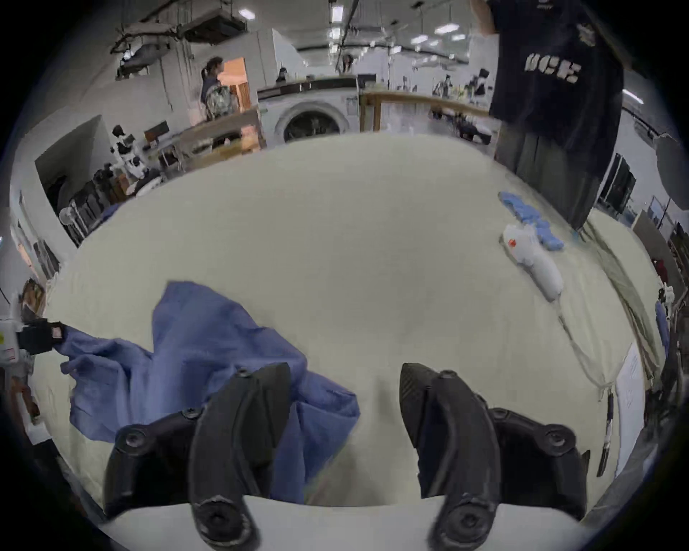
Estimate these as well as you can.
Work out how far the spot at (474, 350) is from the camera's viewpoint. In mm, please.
Estimated at 164 millimetres.
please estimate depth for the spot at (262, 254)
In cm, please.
26.5 centimetres from the camera.
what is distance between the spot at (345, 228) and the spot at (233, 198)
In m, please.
approx 0.285 metres
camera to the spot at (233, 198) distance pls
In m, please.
Approximately 0.388 metres.
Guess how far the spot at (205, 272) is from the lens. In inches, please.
The camera is 10.0 inches from the spot at (205, 272).
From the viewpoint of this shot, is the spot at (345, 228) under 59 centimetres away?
Yes.
